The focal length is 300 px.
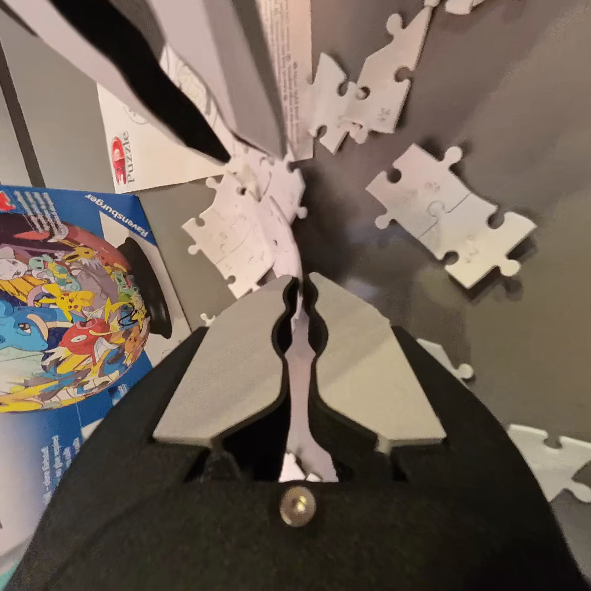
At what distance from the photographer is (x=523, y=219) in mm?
98

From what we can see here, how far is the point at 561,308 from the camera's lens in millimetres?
100

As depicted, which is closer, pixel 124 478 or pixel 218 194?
pixel 124 478

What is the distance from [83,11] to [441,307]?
154mm

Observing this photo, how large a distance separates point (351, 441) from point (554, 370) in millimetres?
90

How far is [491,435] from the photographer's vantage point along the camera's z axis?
2.44 inches

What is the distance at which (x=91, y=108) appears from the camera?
265mm

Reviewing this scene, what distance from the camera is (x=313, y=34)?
13.4 centimetres

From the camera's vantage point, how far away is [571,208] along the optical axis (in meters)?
0.09

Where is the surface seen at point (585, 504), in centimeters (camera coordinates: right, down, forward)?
(10.8, 7.8, 10.5)

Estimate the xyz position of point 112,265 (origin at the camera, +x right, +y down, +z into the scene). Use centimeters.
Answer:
(-13.0, -2.1, 21.4)

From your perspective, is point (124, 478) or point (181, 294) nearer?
point (124, 478)

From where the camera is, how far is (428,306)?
12.7 cm

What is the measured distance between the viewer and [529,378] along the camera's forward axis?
0.359 feet

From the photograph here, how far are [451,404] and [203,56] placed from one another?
108mm

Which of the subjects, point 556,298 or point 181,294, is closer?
point 556,298

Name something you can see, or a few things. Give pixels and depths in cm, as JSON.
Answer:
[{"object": "grey table", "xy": [577, 119], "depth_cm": 9.0}]

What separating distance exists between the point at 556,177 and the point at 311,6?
0.402ft
